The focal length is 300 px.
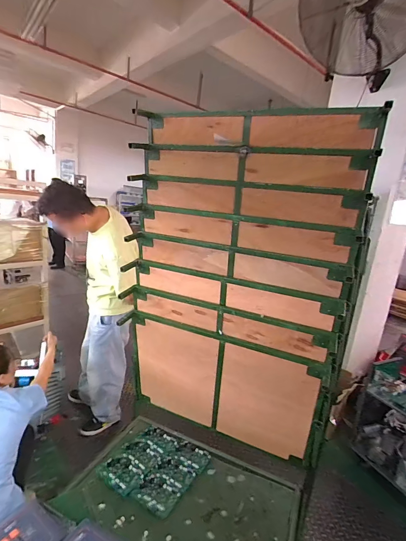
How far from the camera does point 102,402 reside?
1.885 metres

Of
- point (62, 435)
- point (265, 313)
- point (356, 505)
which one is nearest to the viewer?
point (265, 313)

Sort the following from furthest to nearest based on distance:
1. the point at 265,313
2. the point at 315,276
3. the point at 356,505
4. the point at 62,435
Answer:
the point at 62,435
the point at 356,505
the point at 265,313
the point at 315,276

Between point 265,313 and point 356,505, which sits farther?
point 356,505

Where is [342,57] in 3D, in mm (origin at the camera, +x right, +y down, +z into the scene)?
(986, -1513, 2093)

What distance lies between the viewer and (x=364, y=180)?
0.955 metres

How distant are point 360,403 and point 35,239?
2690 millimetres

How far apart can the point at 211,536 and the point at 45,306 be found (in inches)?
83.59

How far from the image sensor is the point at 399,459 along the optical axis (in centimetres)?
154.7

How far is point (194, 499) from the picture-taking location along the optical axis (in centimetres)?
121.5

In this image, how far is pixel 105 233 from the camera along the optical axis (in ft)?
5.030

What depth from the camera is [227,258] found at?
46.27 inches

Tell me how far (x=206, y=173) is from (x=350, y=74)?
5.544 ft

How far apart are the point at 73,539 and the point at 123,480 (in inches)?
25.33

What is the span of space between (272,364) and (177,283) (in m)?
0.499

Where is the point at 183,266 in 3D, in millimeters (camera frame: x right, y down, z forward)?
(-85, -15, 1277)

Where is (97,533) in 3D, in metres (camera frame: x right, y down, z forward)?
(-0.246, 0.618, 0.693)

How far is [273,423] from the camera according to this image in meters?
1.212

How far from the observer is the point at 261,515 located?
3.834 ft

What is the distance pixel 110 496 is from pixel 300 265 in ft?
3.874

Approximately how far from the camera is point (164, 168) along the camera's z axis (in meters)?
1.243

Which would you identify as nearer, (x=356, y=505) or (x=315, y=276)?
(x=315, y=276)

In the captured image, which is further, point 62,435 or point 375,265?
point 375,265
